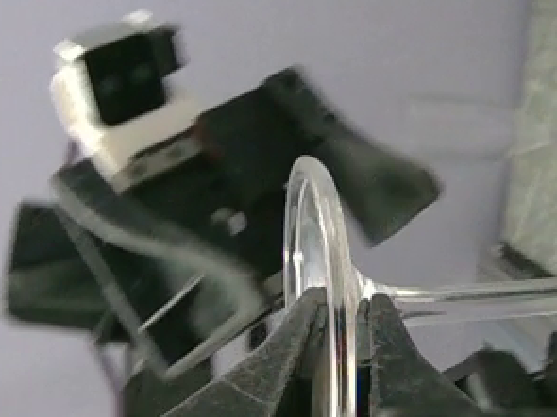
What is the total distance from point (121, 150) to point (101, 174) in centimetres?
3.0

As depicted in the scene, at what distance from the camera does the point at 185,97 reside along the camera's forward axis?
38.5 centimetres

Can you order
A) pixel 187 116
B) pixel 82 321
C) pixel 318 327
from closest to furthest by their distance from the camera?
1. pixel 318 327
2. pixel 187 116
3. pixel 82 321

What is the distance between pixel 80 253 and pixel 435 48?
526mm

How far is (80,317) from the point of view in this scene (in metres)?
0.416

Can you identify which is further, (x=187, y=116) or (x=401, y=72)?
(x=401, y=72)

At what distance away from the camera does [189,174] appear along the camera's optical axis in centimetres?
36.8

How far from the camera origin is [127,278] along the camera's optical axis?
32.8 cm

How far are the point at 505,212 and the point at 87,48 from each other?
59.8cm

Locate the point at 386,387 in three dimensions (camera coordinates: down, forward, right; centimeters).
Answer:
(2.2, 8.9, 1.3)

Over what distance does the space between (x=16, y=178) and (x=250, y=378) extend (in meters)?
0.725

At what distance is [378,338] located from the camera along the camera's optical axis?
0.359ft

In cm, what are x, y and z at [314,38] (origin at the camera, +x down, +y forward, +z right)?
(-17.8, 78.0, 3.9)

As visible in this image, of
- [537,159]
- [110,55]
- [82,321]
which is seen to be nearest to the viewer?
[110,55]

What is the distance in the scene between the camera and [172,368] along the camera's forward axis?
12.51 inches

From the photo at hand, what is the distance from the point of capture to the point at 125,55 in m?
0.360

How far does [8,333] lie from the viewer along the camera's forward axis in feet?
2.677

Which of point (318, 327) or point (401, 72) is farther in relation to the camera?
point (401, 72)

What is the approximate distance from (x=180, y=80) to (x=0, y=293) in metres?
0.286

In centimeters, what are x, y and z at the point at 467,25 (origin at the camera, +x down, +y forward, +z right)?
(-20.2, 79.8, 20.8)

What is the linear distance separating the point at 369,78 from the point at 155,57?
0.463 m

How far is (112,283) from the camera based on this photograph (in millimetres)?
328
